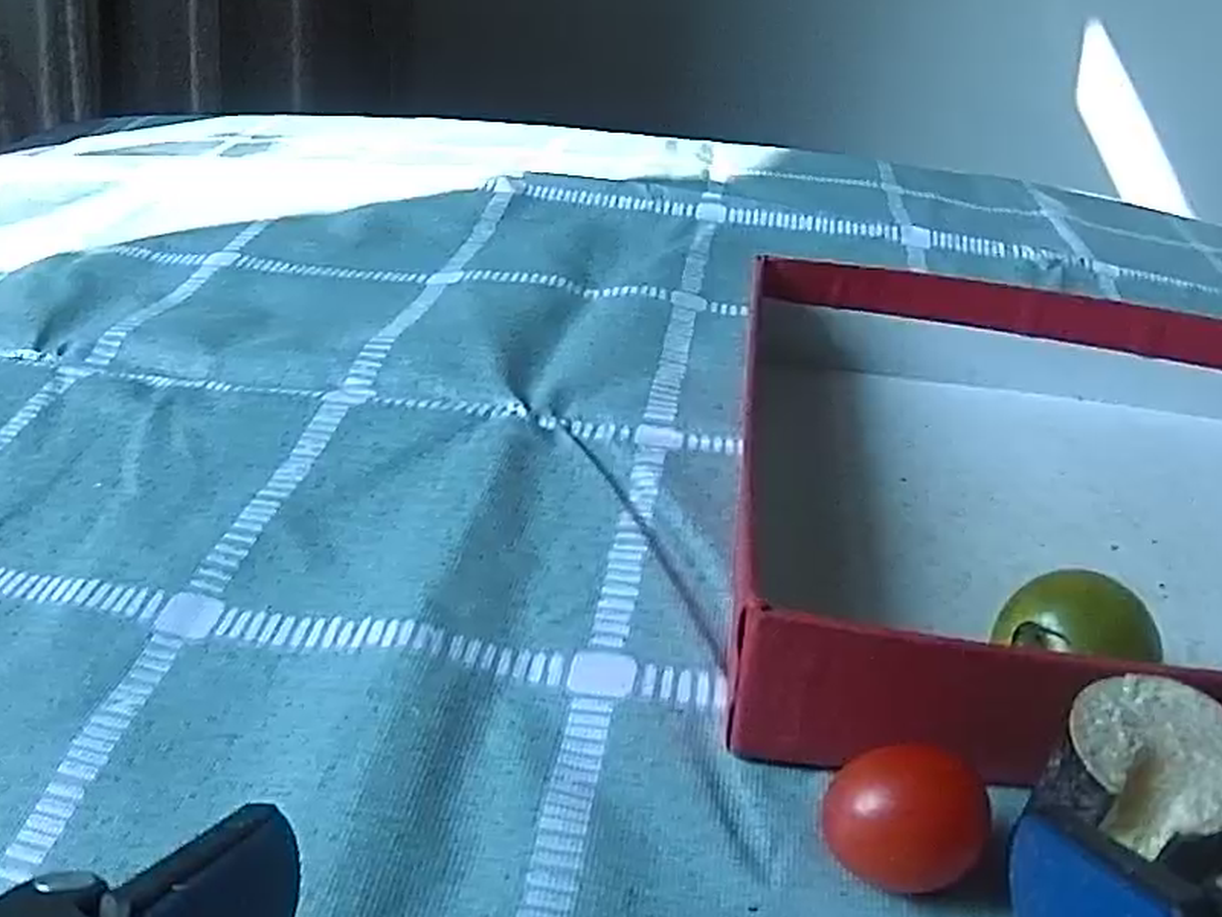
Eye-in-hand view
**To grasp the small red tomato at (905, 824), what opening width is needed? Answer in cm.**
My estimate is 2.6 centimeters.

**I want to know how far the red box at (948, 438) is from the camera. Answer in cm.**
Depth: 31.1 centimeters.

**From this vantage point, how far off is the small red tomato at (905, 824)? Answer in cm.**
About 16.7 centimeters.

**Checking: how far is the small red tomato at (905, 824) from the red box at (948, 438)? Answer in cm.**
The distance is about 16.6 centimeters.

